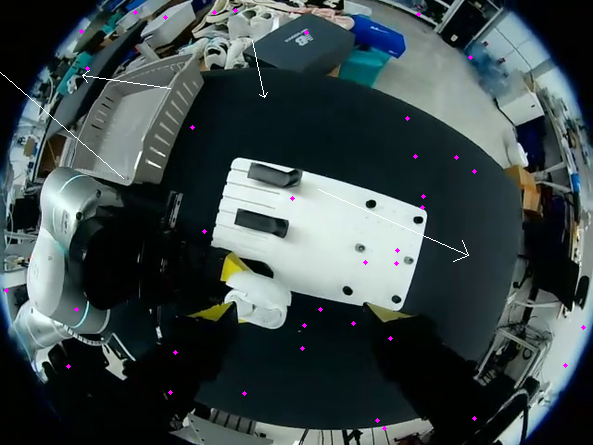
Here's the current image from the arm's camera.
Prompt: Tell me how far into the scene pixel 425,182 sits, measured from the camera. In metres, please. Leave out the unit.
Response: 0.261

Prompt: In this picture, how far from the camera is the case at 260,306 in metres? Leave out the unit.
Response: 0.135

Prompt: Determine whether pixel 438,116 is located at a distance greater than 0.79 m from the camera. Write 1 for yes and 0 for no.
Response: 1

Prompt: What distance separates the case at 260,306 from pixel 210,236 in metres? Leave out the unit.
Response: 0.172

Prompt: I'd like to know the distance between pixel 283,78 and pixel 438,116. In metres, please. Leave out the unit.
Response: 1.446

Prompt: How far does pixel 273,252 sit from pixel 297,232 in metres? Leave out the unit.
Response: 0.043

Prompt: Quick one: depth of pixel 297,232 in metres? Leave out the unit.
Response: 0.255

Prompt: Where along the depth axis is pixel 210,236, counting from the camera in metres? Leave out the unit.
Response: 0.265

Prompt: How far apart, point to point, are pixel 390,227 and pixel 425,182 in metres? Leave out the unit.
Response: 0.103

